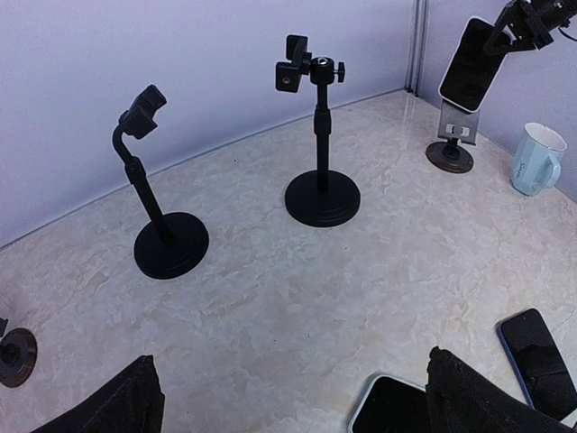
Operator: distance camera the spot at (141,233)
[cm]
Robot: About 43.6 centimetres.
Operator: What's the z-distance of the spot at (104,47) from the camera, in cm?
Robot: About 39.9 centimetres.
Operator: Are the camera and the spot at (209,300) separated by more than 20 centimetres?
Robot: Yep.
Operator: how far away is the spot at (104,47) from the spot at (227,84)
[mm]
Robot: About 241 millimetres.
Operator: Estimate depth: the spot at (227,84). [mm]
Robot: About 558 millimetres.
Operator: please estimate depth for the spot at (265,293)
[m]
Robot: About 0.374 metres.
